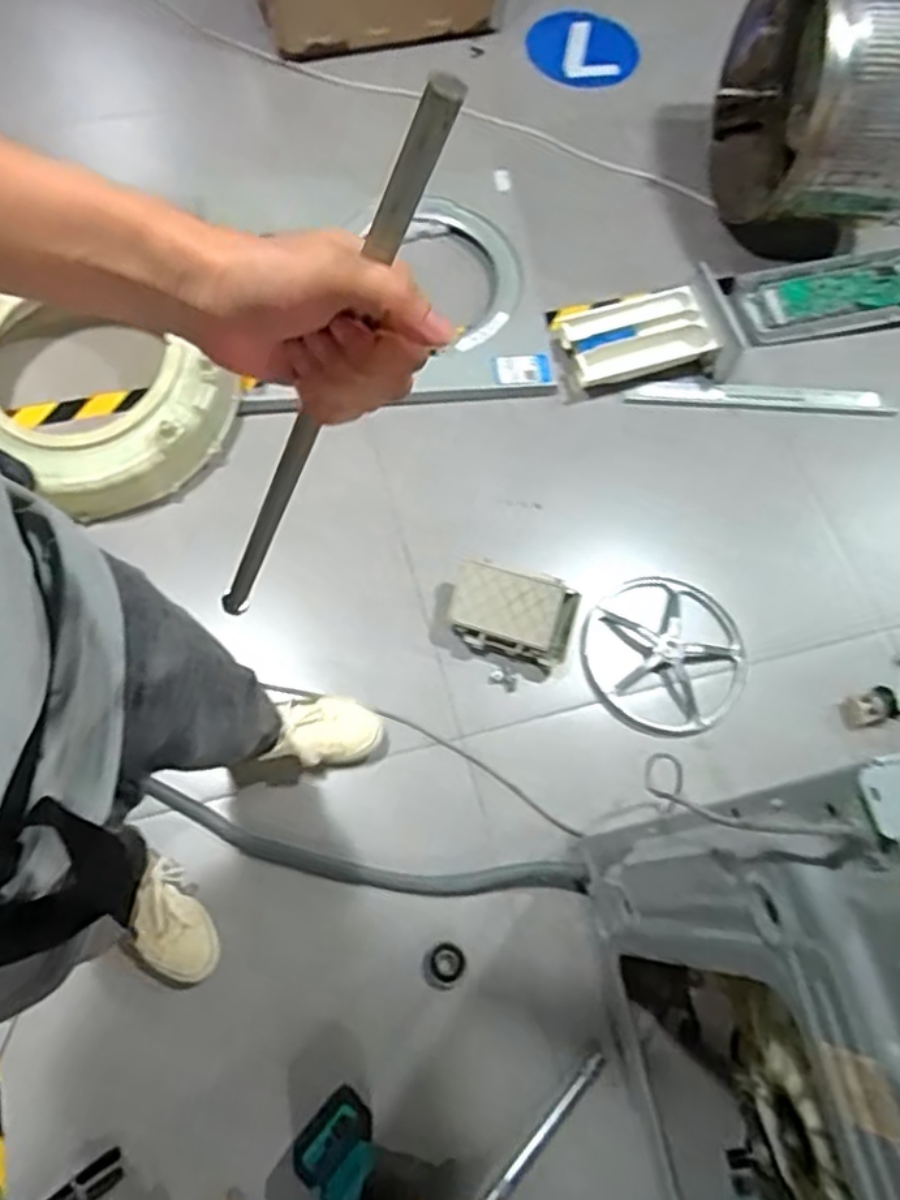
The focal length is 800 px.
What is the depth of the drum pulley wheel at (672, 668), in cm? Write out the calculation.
Edges: (578, 657), (746, 658)
Real size ≈ 28.9 cm
Size in pixels = √((746 − 578)² + (658 − 657)²) = 168 px
Depth = focal length × real size / size in pixels = 800 × 28.9 / 168 = 137.6 cm
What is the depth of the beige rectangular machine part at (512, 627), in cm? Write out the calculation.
Edges: (446, 603), (571, 635)
Real size ≈ 22.1 cm
Size in pixels = √((571 − 446)² + (635 − 603)²) = 129 px
Depth = focal length × real size / size in pixels = 800 × 22.1 / 129 = 137.1 cm
